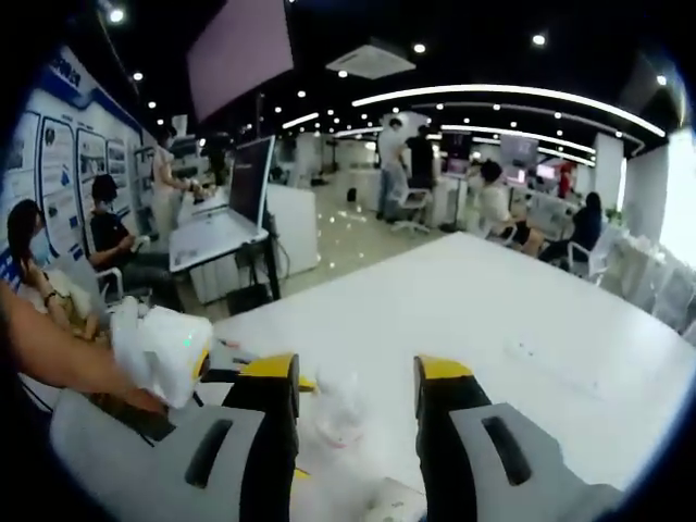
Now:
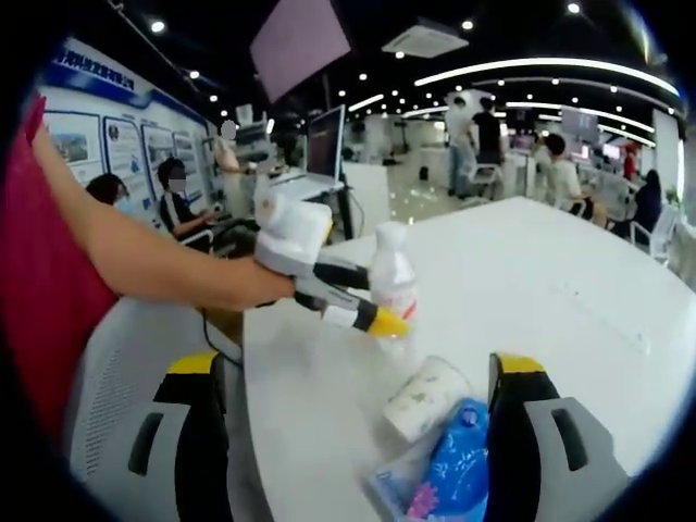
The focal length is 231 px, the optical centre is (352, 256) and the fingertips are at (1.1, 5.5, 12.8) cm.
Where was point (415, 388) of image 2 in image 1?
[381, 513]
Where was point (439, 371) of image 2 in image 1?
[403, 496]
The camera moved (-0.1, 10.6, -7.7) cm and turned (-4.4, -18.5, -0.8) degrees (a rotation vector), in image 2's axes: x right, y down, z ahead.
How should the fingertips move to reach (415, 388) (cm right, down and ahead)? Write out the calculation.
Same point in image 1: (381, 513)
Lens distortion: too large to triangulate
Depth by eye ~ 18.8 cm
Right of the camera ~ 6.0 cm
Down from the camera ~ 12.6 cm
From the fingertips = (right, down, depth) - fingertips = (6.0, 12.6, 18.8) - (1.1, 5.5, 12.8) = (4.9, 7.1, 6.0) cm
Would the fingertips close on that exact spot? no
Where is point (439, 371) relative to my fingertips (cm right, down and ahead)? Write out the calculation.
Same point in image 1: (403, 496)
Lens distortion: too large to triangulate
Depth by eye ~ 19.2 cm
Right of the camera ~ 8.4 cm
Down from the camera ~ 11.1 cm
From the fingertips = (right, down, depth) - fingertips = (8.4, 11.1, 19.2) - (1.1, 5.5, 12.8) = (7.3, 5.6, 6.4) cm
Would the fingertips close on that exact spot? no
